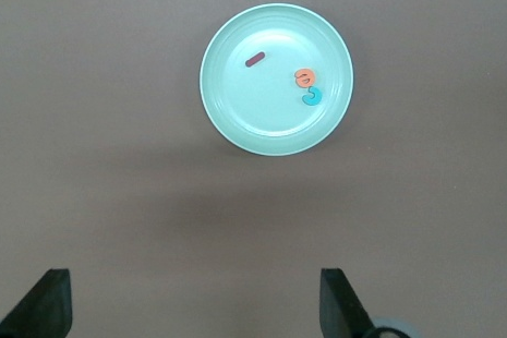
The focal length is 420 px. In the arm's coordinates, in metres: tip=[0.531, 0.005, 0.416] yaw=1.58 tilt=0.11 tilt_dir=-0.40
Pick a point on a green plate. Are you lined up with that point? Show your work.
Green plate: at (257, 105)
Where the gripper would land: (230, 105)
Error right in the picture ≈ 0.037 m
Error up in the picture ≈ 0.000 m
Picture right, in the arm's axes = (cos(yaw), sin(yaw)) = (cos(1.58), sin(1.58)) = (-0.009, 1.000)
Picture up, in the arm's axes = (-sin(yaw), cos(yaw)) = (-1.000, -0.009)
Move = error right * picture right + error up * picture up = 0.037 * (-0.009, 1.000) + 0.000 * (-1.000, -0.009) = (0.000, 0.037) m
Goal = tip + move = (0.531, 0.005) + (0.000, 0.037) = (0.531, 0.042) m
Length of the move = sqrt(0.000^2 + 0.037^2) = 0.037 m
Lined up (within 0.02 m)? 0.037 >= 0.02, so no
